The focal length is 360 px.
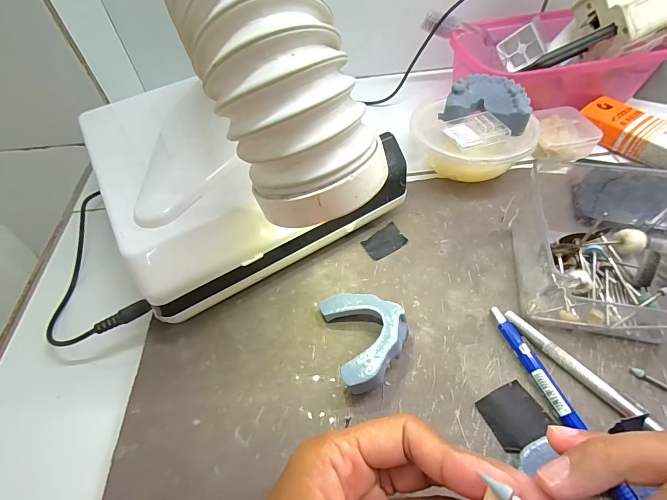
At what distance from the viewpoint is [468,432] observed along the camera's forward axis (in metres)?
0.195

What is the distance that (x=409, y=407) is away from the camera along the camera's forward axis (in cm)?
20.5

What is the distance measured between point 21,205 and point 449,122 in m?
0.549

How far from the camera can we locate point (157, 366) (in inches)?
8.85

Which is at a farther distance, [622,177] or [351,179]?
[622,177]

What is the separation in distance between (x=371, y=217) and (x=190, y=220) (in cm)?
12.6

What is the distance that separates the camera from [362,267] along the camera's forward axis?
0.872ft

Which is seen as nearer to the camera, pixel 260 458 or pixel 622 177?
pixel 260 458

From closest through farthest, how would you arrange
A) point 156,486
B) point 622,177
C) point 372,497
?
point 372,497, point 156,486, point 622,177

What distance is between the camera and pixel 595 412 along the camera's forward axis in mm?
198

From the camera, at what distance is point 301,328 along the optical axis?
0.782ft

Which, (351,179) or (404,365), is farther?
(404,365)

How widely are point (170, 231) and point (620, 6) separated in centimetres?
40.1

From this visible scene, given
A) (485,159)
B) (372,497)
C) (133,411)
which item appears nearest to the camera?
(372,497)

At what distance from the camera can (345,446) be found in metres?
0.149

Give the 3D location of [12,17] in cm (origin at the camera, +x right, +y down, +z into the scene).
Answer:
(-45.7, -33.2, 50.7)

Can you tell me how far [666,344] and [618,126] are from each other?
206 millimetres

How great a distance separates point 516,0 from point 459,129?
0.747 ft

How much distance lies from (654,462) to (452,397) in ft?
0.331

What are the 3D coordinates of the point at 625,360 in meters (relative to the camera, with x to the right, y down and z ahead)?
(0.176, 0.067, 0.214)

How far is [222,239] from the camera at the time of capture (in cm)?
21.6

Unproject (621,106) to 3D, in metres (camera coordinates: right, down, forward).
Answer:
(0.269, -0.134, 0.331)

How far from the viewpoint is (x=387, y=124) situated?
37.2 centimetres
